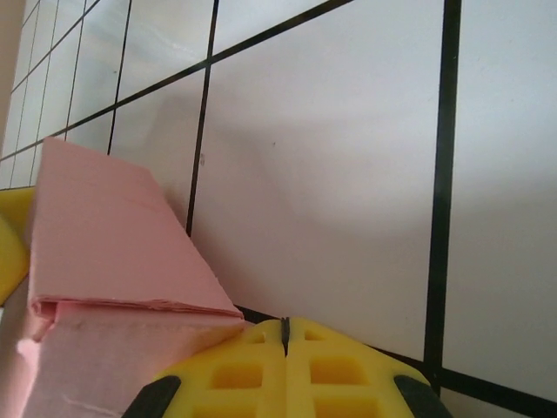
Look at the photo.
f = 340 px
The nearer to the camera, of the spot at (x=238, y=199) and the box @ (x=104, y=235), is the box @ (x=104, y=235).
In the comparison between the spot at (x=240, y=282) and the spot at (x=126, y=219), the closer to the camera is the spot at (x=126, y=219).
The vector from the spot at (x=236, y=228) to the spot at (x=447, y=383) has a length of 79 millimeters.
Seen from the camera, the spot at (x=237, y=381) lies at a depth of 72 millimeters.
